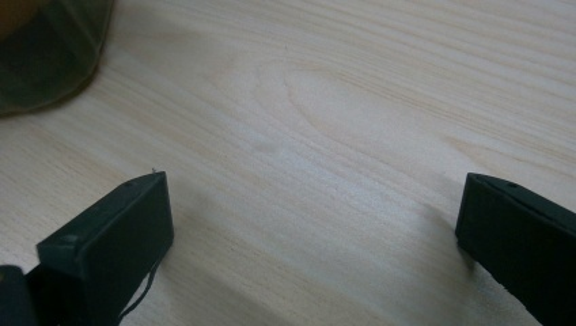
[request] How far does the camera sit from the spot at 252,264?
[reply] Looking through the camera, the spot at 252,264 is about 95 millimeters away.
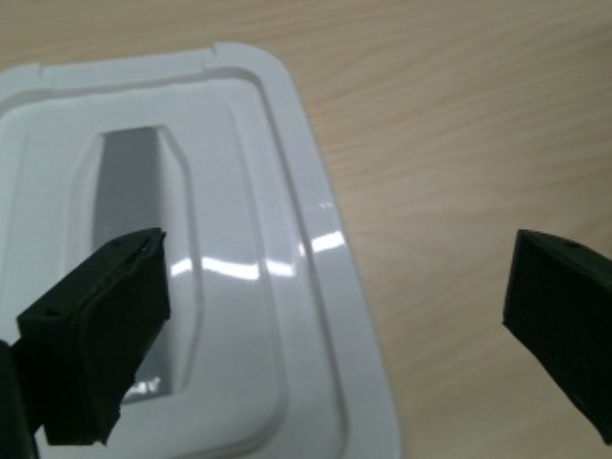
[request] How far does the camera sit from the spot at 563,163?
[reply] Looking through the camera, the spot at 563,163 is about 216 millimeters away.
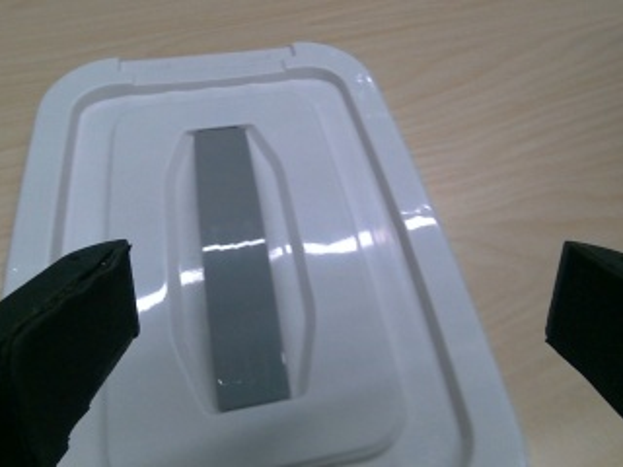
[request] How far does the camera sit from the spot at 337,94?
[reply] Looking through the camera, the spot at 337,94 is about 222 millimeters away.
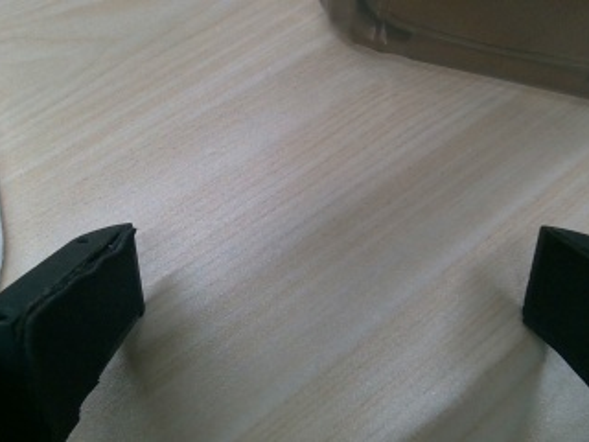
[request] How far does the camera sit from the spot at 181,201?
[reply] Looking through the camera, the spot at 181,201 is about 110 millimeters away.
